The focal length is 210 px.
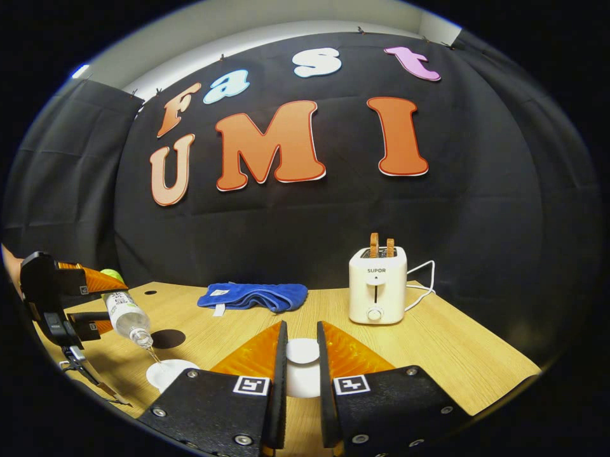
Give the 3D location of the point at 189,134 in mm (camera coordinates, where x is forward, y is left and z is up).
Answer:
(656, 473, 447)

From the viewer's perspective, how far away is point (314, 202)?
22.06 inches

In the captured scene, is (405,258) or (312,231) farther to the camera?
(312,231)

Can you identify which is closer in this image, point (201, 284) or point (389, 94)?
point (389, 94)

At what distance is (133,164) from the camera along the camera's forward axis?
28.84 inches

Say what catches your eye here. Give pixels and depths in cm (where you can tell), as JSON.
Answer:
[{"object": "cream toaster", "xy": [375, 293], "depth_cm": 34.5}, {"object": "white teacup lid", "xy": [302, 351]}, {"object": "coaster", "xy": [168, 338], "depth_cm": 31.9}, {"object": "wooden table", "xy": [450, 355]}, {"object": "bottle", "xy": [127, 317]}, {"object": "folded blue towel", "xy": [253, 296], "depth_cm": 51.7}]

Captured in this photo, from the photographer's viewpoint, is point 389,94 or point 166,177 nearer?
point 389,94

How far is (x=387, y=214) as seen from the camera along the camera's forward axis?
514 mm

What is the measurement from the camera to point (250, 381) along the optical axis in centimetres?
6.3

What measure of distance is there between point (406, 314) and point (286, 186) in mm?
490

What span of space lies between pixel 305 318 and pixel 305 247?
236 mm

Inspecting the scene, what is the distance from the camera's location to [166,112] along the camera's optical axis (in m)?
0.72

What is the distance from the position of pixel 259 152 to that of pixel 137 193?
666mm

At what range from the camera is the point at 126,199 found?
2.367 ft

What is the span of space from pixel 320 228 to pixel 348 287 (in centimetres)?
22.6

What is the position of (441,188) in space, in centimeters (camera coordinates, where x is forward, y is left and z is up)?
(45.2, -37.1, 12.6)

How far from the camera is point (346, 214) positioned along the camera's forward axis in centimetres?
54.4

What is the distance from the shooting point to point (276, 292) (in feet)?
1.65
